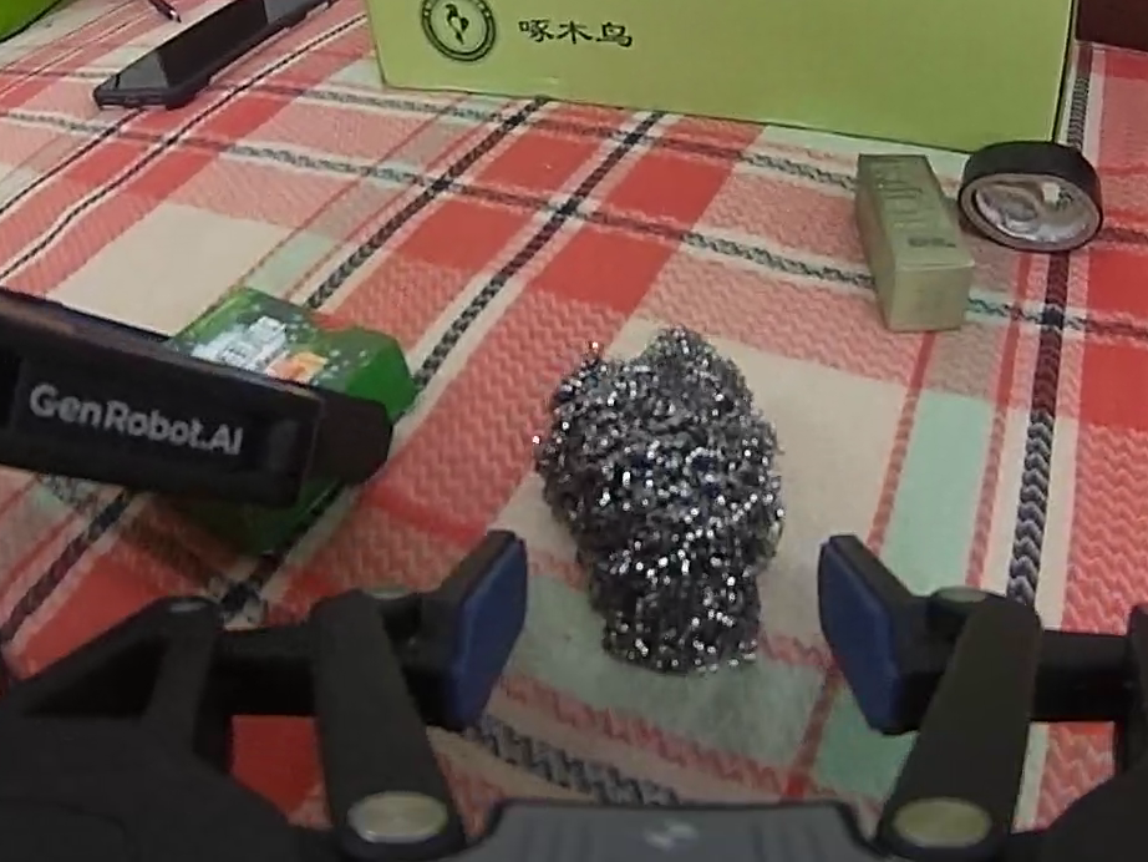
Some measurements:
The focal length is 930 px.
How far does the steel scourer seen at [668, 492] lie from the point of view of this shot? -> 14.8 cm.
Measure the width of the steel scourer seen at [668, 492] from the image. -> 3.9 cm.
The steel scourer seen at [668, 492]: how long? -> 6.2 cm.
